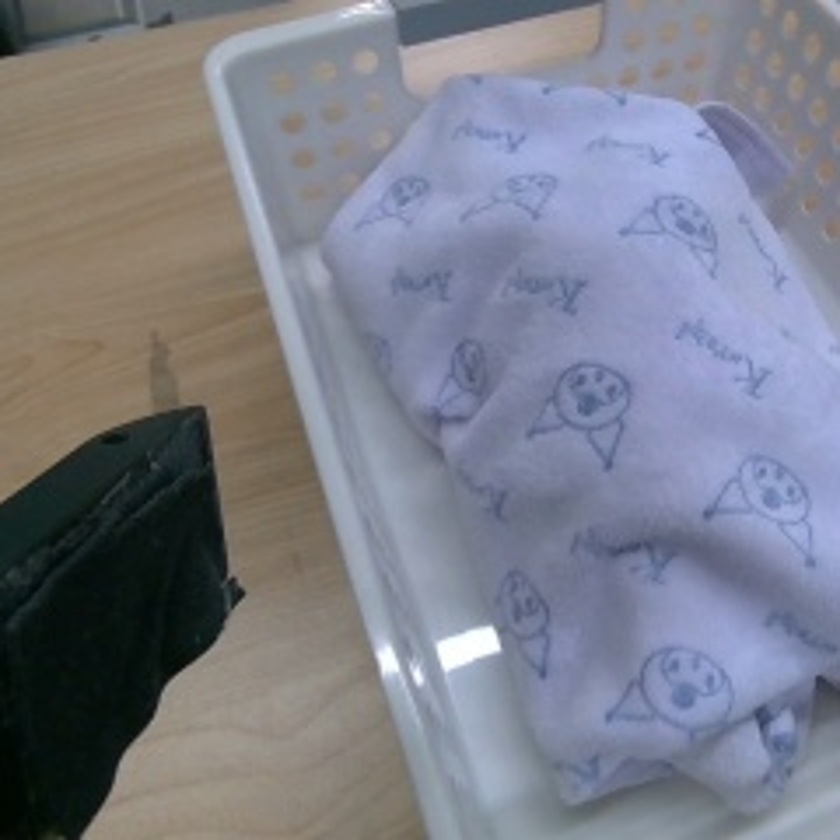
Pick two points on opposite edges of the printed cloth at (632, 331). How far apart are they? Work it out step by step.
Physical size ~ 21.5 cm
Edges: (521, 81), (807, 723)
Size in the image = sqrt((807 - 521)**2 + (723 - 81)**2) = 703 px
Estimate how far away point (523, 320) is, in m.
0.21
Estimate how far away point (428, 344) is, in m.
0.24
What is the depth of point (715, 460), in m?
0.18
